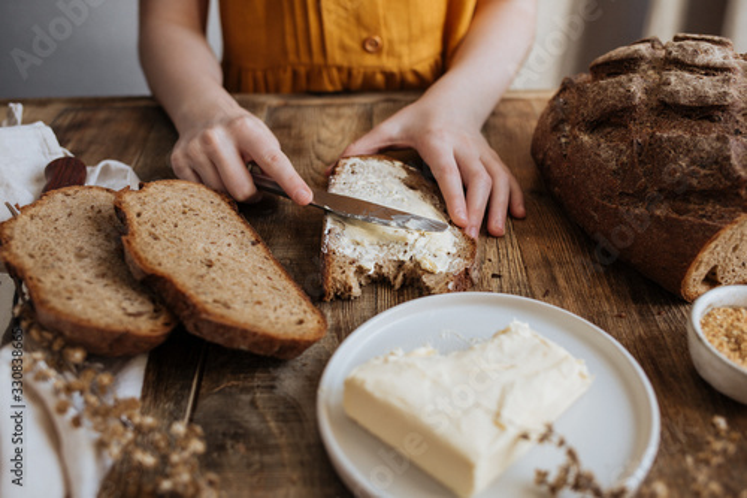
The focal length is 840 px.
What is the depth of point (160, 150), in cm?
72.9
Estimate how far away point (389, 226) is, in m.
0.569
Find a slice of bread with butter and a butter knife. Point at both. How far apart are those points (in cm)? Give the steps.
Slice of bread with butter: at (392, 244), depth ~ 55.8 cm
Butter knife: at (354, 207), depth ~ 57.9 cm
Offset in the image plane ~ 3.6 cm
Depth offset = 57.9 - 55.8 = 2.1 cm
Total distance = sqrt(offset in the image plane**2 + depth offset**2) = sqrt(3.6**2 + 2.1**2) = 4.2 cm
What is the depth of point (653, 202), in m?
0.540
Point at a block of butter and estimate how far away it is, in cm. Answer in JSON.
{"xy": [465, 403], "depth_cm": 41.5}
